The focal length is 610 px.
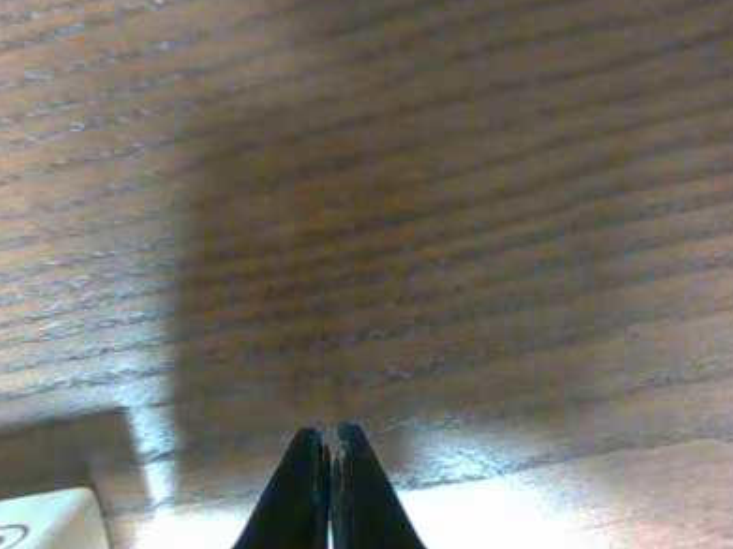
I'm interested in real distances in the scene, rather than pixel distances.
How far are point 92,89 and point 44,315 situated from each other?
40 millimetres

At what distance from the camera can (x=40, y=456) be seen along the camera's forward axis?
4.12 inches

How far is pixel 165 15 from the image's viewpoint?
0.097m

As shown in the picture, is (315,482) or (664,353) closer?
(315,482)

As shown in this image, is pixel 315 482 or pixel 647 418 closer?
pixel 315 482

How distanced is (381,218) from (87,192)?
0.050 m

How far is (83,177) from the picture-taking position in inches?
3.91

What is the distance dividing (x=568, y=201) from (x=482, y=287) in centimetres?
2.0

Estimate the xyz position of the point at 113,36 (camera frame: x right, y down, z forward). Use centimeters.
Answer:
(-4.2, -4.0, 9.7)

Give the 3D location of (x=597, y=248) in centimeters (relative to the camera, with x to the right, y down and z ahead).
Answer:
(3.8, -0.4, 10.4)

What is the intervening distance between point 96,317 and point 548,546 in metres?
0.088

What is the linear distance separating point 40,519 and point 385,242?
7.2 cm

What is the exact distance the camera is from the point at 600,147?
4.02 inches

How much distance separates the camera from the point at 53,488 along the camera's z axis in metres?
0.106

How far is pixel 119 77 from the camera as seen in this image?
97 mm

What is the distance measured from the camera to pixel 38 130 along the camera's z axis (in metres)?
0.098

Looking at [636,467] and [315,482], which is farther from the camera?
[636,467]

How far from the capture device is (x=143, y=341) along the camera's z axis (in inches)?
4.06

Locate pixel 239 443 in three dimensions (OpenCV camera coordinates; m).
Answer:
(-0.022, 0.029, 0.106)

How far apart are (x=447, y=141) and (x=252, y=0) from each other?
0.039 meters

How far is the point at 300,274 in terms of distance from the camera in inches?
4.04
